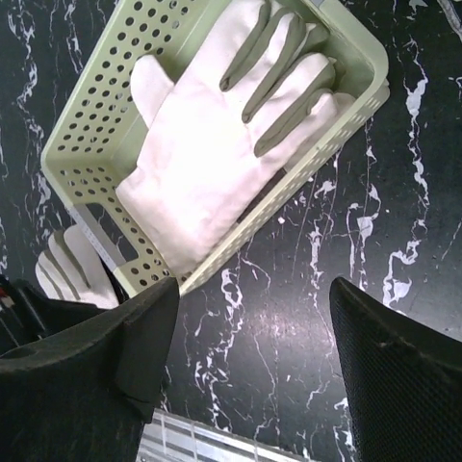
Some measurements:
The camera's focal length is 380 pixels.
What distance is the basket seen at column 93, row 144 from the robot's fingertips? It measures 0.34 m.
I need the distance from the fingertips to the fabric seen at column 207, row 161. 0.24 m in a straight line.
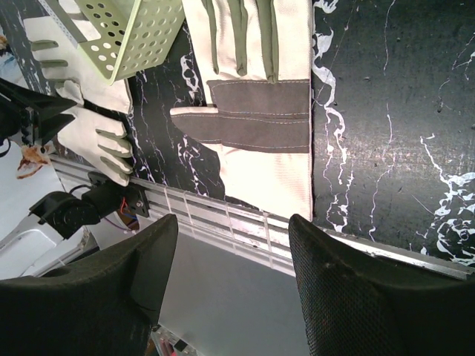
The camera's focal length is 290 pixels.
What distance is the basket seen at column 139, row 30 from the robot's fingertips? It measures 0.23 m.
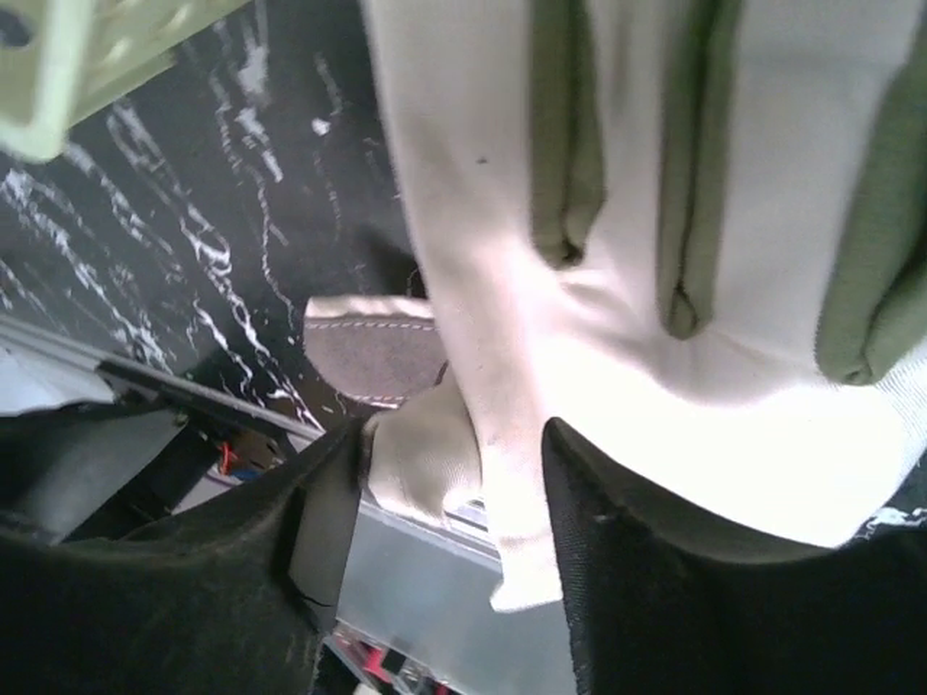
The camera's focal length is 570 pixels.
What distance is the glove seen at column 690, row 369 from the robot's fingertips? It measures 0.06 m.
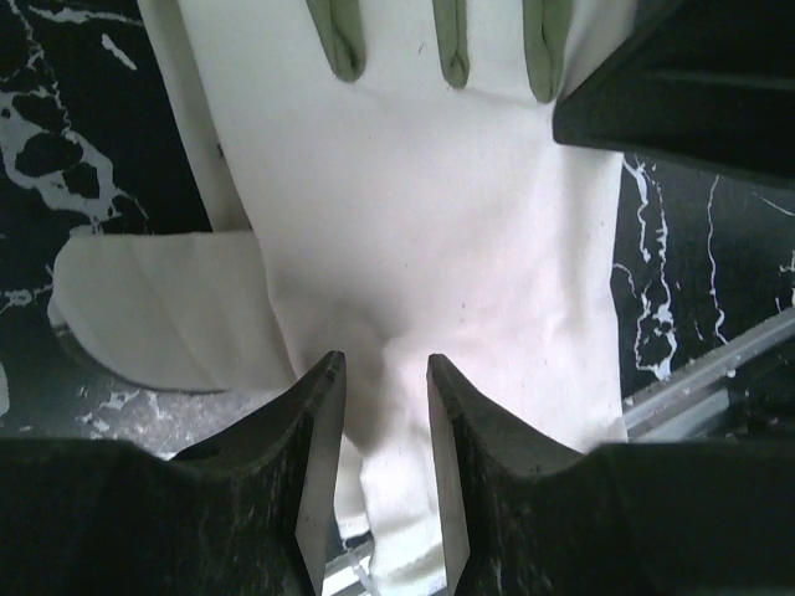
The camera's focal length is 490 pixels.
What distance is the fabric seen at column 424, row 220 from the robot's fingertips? It measures 0.05 m.
